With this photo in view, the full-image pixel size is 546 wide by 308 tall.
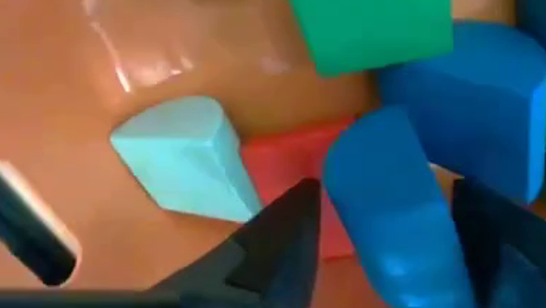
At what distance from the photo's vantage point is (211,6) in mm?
112

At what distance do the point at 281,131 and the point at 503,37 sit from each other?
0.063 m

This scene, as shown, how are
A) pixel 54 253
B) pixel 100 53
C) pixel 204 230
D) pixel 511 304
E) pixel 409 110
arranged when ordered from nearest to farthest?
pixel 511 304 → pixel 409 110 → pixel 100 53 → pixel 204 230 → pixel 54 253

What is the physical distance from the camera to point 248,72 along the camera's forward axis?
12.3 cm

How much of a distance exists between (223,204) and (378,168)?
0.057m

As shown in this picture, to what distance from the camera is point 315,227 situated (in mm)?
95

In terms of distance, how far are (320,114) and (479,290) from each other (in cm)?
6.2

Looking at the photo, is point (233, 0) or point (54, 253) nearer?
point (233, 0)

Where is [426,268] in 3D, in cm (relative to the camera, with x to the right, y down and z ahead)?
(2.8, 2.1, 8.2)

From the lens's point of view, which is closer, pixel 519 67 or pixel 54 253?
pixel 519 67

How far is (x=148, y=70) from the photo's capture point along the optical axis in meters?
0.127

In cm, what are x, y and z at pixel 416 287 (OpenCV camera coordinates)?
(2.6, 2.4, 8.3)

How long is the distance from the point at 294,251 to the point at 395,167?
2.7 cm

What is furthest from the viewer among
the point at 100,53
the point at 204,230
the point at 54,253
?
the point at 54,253

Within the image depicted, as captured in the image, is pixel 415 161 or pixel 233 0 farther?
pixel 233 0

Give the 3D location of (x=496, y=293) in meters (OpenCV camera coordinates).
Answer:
(0.039, 0.024, 0.078)

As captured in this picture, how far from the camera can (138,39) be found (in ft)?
0.398

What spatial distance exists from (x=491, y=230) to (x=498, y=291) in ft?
0.034

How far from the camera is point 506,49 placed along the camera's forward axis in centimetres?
9.1

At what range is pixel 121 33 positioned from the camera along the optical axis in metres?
0.121

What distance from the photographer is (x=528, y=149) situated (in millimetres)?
89

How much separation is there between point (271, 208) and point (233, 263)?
0.021 metres

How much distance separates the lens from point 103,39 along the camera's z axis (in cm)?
12.3
